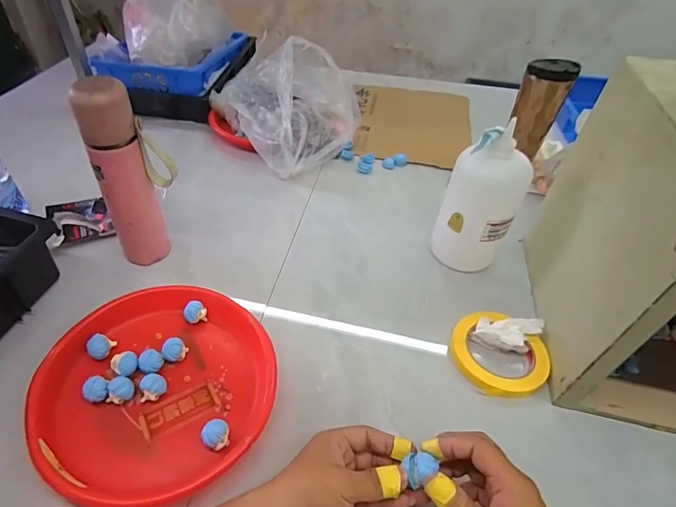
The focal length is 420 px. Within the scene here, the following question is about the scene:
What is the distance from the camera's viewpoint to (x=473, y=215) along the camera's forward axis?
585 millimetres

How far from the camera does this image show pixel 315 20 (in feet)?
6.616

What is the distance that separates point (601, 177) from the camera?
0.499 meters

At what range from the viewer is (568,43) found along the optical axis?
6.398 ft

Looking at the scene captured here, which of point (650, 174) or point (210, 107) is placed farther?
point (210, 107)

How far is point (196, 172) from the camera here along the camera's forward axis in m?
0.755

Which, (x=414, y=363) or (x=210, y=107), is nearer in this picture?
(x=414, y=363)

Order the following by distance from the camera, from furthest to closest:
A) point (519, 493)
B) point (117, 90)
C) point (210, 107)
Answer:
point (210, 107), point (117, 90), point (519, 493)

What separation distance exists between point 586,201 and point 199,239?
521 millimetres

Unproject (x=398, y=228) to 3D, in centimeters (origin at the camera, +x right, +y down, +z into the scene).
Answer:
(9.5, -4.1, 69.1)

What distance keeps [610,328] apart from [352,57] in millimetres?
1986

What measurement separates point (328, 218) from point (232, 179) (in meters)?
0.205

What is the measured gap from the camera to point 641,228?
406mm

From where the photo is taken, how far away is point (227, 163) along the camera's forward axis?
789 mm

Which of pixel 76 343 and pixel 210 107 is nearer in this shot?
pixel 76 343

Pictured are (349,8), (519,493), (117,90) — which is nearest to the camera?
(519,493)

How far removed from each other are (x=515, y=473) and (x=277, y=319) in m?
0.304

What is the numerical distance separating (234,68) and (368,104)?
326mm

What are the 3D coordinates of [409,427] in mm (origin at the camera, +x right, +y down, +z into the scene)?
(76, 190, 465)

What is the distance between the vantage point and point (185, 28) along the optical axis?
0.841m

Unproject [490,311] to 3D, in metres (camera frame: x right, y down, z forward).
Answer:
(0.195, 0.075, 0.566)

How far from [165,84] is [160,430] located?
2.275ft

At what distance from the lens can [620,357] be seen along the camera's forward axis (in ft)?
1.373
